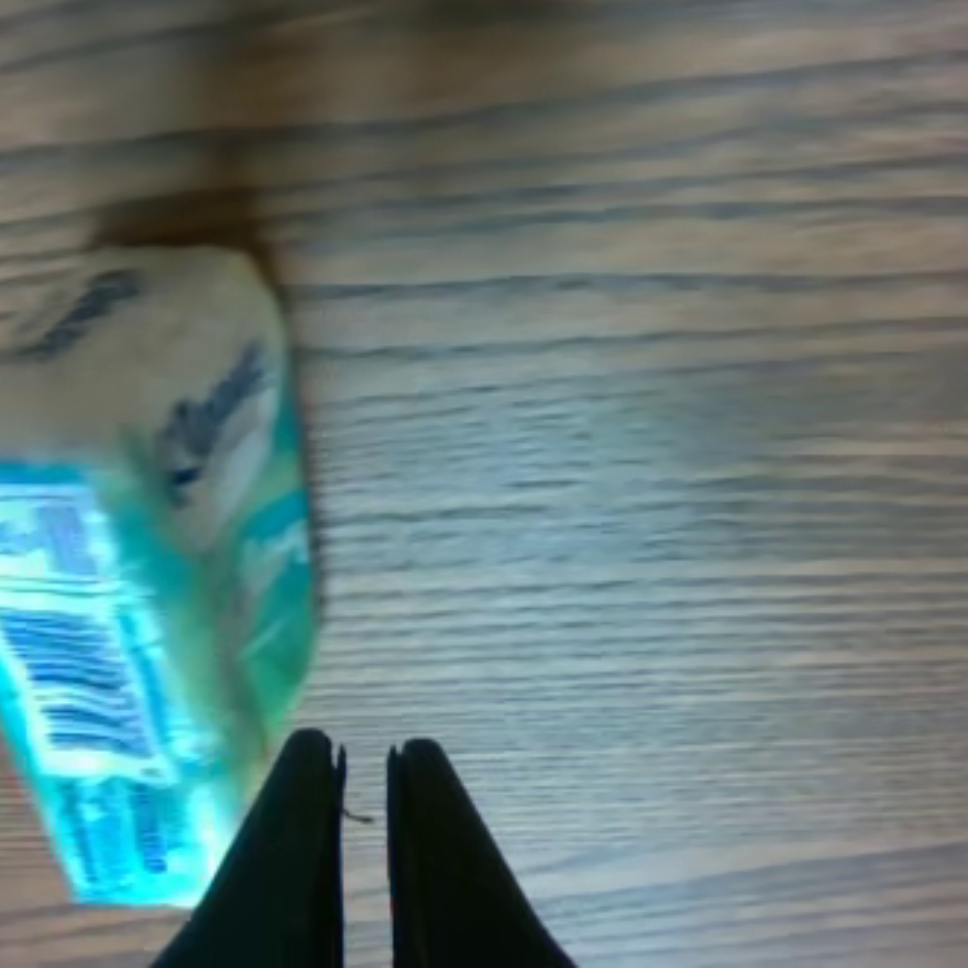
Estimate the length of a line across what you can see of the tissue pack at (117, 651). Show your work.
Physical size ~ 8.2 cm
Edges: (82, 264), (140, 904)
Size in the image = sqrt((140 - 82)**2 + (904 - 264)**2) = 643 px
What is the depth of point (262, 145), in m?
0.122
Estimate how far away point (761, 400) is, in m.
0.137
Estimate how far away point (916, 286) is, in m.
0.126
